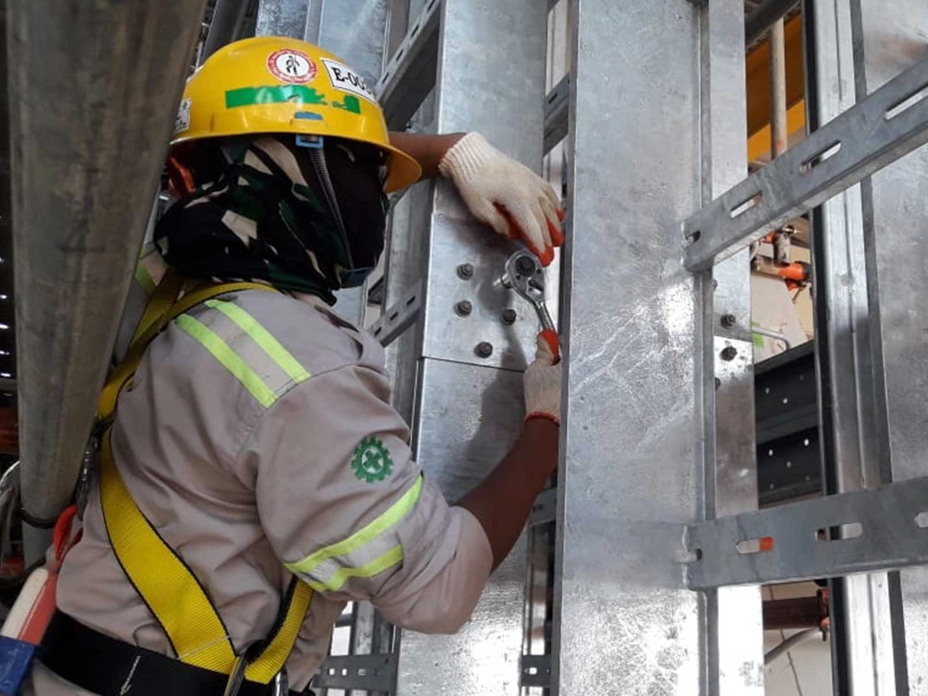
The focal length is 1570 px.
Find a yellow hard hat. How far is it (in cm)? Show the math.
Location: (286, 99)
Endpoints: (189, 79), (418, 162)
Apparent size = √((418 − 189)² + (162 − 79)²) = 244 px
Physical size ≈ 28.6 cm
Depth = focal length × physical size ÷ apparent size = 1570 × 28.6 ÷ 244 = 184.0 cm
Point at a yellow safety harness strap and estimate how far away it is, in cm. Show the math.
Location: (160, 559)
Endpoints: (157, 289), (215, 670)
Apparent size = √((215 − 157)² + (670 − 289)²) = 385 px
Physical size ≈ 40.4 cm
Depth = focal length × physical size ÷ apparent size = 1570 × 40.4 ÷ 385 = 164.7 cm
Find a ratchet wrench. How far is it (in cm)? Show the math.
Location: (531, 291)
Endpoints: (514, 253), (559, 353)
Apparent size = √((559 − 514)² + (353 − 253)²) = 110 px
Physical size ≈ 12.8 cm
Depth = focal length × physical size ÷ apparent size = 1570 × 12.8 ÷ 110 = 182.7 cm
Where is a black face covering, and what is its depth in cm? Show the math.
Location: (283, 215)
Endpoints: (155, 236), (385, 200)
Apparent size = √((385 − 155)² + (236 − 200)²) = 233 px
Physical size ≈ 26.5 cm
Depth = focal length × physical size ÷ apparent size = 1570 × 26.5 ÷ 233 = 178.6 cm
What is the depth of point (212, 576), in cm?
163.8
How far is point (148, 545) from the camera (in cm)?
164.6
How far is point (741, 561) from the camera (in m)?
1.479
